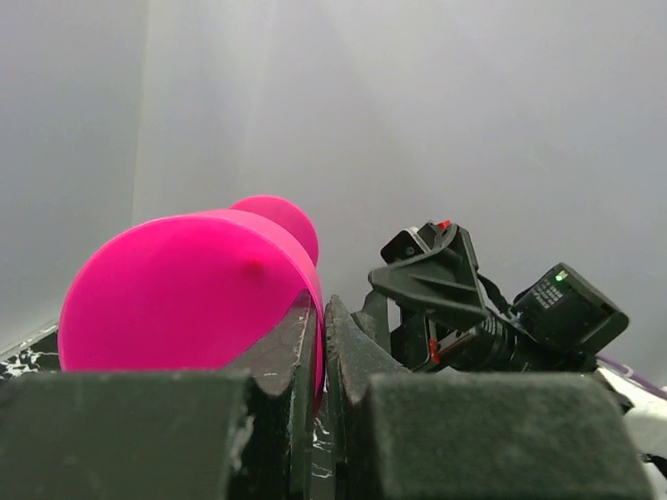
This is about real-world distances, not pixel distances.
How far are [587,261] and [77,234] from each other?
86.9 cm

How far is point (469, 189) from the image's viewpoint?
61.2cm

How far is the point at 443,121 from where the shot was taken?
1.926 ft

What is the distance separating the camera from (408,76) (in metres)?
0.580

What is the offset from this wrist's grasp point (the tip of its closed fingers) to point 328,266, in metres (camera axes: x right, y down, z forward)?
(0.007, 0.005, 0.591)

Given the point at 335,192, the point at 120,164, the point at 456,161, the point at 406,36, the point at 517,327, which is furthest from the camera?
the point at 120,164

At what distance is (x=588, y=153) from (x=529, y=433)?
25.12 inches

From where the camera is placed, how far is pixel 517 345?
12.93 inches

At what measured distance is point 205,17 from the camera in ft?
2.164

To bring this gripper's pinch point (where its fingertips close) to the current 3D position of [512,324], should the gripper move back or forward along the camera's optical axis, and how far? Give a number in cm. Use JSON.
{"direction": "forward", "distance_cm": 18.8}

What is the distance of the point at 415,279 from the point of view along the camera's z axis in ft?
0.896

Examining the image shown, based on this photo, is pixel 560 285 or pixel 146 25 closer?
pixel 560 285

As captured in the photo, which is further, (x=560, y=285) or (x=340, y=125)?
(x=340, y=125)

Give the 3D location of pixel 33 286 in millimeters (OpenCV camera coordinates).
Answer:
(-519, 61, 716)

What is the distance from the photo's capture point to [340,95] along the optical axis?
621mm

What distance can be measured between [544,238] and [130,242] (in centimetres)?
61.4

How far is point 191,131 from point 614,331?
2.295 ft

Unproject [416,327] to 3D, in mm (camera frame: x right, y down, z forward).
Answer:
(71, 59, 322)

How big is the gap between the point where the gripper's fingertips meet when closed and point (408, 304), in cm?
12.0

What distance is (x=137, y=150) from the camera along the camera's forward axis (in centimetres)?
80.9

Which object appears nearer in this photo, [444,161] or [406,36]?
[406,36]

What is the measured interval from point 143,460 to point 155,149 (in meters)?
0.853

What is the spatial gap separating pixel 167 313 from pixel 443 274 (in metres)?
0.210

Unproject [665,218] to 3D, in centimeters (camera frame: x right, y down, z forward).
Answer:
(46.4, -4.7, 55.1)

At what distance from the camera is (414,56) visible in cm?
56.7

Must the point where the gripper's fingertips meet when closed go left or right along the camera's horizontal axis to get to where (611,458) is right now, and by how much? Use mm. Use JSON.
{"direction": "right", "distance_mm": 23}

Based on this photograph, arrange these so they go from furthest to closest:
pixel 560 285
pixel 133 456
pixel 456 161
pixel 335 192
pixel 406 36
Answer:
pixel 335 192 > pixel 456 161 > pixel 406 36 > pixel 560 285 > pixel 133 456
